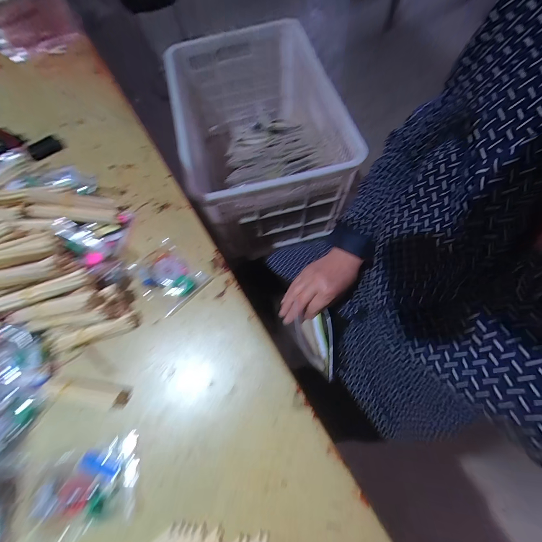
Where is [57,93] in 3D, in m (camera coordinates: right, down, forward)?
(-0.468, -0.389, 0.525)

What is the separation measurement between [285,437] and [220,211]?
473mm

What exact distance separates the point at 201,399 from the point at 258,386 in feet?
0.245

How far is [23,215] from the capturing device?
0.329 m

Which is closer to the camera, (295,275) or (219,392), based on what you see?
(219,392)

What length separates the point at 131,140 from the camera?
471mm

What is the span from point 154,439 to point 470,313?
0.360m

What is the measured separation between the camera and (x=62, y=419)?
29.7 cm

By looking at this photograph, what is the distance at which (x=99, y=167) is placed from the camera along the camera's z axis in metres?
0.447

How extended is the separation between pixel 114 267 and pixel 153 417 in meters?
0.207

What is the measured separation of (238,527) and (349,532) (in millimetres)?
118

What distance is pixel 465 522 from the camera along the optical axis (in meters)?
0.789

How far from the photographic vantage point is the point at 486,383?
0.616 feet

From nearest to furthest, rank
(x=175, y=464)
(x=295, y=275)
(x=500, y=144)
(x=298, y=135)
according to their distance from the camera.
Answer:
(x=500, y=144), (x=175, y=464), (x=295, y=275), (x=298, y=135)

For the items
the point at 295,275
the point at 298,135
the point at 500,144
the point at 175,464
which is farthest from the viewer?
the point at 298,135

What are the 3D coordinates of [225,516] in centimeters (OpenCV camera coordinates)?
(-5.0, 27.0, 26.3)

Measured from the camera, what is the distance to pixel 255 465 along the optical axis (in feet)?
0.911

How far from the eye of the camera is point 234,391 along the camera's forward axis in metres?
0.307

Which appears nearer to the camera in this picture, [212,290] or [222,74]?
[212,290]

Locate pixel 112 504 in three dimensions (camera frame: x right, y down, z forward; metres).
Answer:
(-0.176, 0.259, 0.265)

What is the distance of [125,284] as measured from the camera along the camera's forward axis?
0.346 m

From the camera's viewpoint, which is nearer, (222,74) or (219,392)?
(219,392)

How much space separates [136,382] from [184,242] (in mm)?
204
